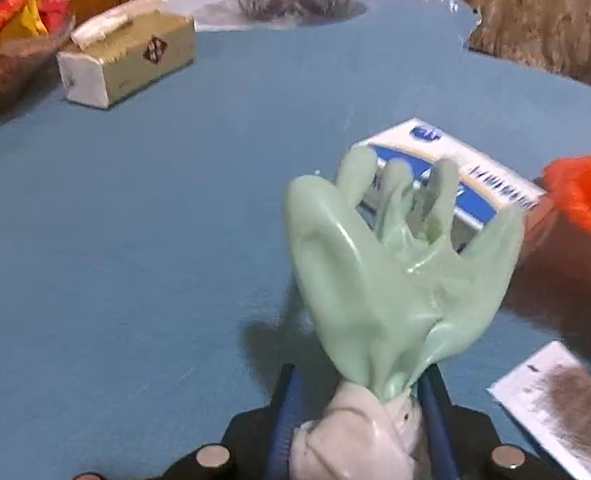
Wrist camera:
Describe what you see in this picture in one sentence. A pale green rubber glove with a whitish, bunched-up base is between dark gripper fingers above a blue surface, with small boxes and other items scattered around.
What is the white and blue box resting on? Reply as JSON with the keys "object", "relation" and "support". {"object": "white and blue box", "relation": "on", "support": "blue surface"}
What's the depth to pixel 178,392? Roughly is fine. 6 inches
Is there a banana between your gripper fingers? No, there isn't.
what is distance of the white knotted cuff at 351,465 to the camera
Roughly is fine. 3 inches
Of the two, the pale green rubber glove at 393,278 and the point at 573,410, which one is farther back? The point at 573,410
